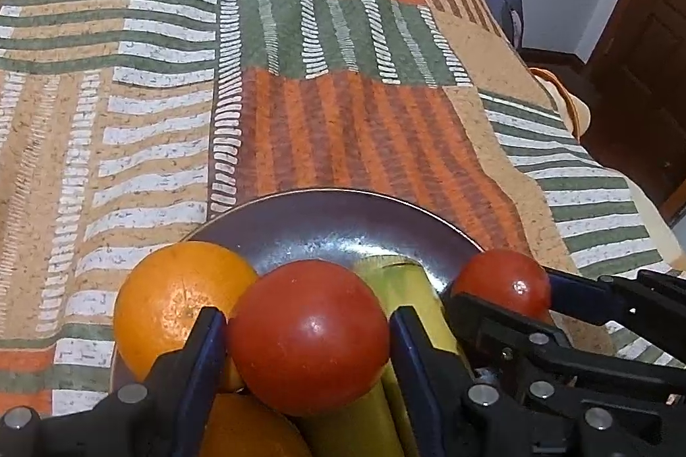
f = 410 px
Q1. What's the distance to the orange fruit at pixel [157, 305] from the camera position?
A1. I'd say 13.2cm.

